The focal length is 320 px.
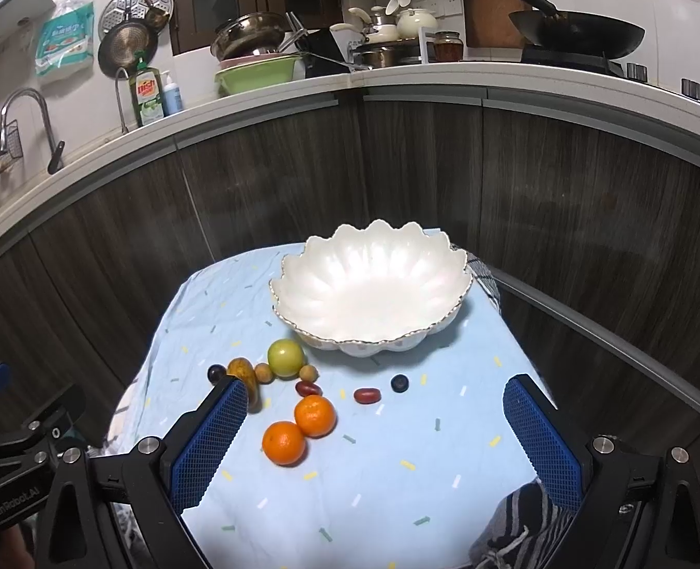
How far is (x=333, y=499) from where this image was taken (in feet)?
0.844

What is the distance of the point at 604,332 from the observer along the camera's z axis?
16.08 inches

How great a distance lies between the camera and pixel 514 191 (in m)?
0.469

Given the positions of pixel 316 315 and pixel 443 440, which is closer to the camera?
pixel 443 440

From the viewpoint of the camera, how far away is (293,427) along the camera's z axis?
0.301 metres

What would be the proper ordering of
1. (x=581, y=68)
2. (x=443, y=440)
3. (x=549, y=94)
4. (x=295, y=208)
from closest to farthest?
(x=443, y=440) → (x=549, y=94) → (x=581, y=68) → (x=295, y=208)

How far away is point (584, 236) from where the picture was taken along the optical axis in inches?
15.19

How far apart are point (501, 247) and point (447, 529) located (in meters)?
0.489

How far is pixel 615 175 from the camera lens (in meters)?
0.299

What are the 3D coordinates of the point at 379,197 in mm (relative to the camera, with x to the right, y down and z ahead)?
(76, -233, 827)

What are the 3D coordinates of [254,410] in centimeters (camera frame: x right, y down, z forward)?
(-12.0, 15.5, 36.0)

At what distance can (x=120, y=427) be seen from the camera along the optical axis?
338mm

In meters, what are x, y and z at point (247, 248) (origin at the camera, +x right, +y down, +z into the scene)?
(-0.254, -0.088, 0.754)

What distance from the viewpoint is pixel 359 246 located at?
22.00 inches

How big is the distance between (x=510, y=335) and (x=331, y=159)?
23.99 inches

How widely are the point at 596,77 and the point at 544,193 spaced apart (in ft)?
0.697

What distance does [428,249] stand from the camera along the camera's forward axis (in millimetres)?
509

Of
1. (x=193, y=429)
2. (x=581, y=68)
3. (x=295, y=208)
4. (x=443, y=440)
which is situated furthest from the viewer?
(x=295, y=208)

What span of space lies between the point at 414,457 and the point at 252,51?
1.125 m

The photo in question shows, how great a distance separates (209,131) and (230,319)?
15.79 inches

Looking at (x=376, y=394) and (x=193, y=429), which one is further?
(x=376, y=394)

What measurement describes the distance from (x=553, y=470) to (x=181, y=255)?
0.757 meters

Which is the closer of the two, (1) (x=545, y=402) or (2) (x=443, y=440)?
(1) (x=545, y=402)
